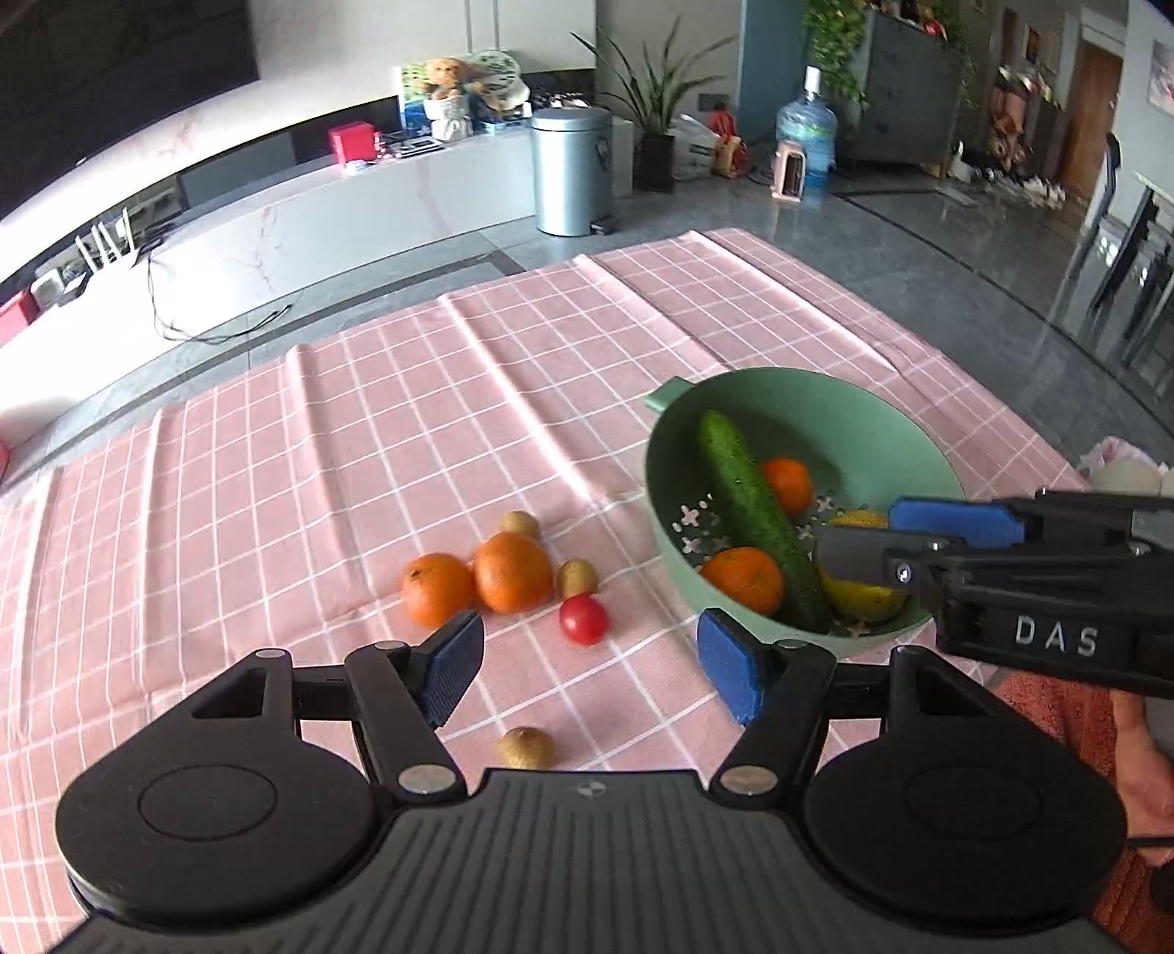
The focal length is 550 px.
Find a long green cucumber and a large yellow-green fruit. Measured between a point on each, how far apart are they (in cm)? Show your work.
Long green cucumber: at (748, 508), depth: about 30.7 cm
Large yellow-green fruit: at (858, 601), depth: about 27.8 cm
Difference across the image: about 7.9 cm
Depth difference = 30.7 - 27.8 = 2.9 cm
Straight-line distance = sqrt(difference across the image^2 + depth difference^2) = sqrt(7.9^2 + 2.9^2) = 8.4 cm
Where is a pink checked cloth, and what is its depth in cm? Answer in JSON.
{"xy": [271, 508], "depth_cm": 37.4}
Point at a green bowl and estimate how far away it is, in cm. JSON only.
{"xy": [866, 455], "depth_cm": 34.6}
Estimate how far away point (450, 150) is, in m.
1.407
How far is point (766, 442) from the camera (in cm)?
37.1
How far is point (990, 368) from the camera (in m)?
1.218
